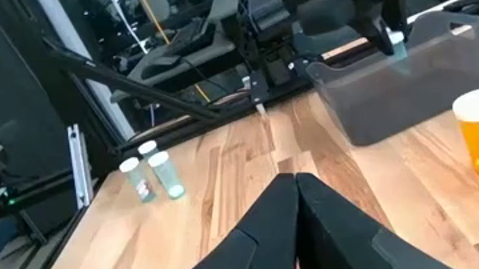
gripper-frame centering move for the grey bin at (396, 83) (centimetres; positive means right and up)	[13.7, -7.6]
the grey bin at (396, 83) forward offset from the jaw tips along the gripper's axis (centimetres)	35.3
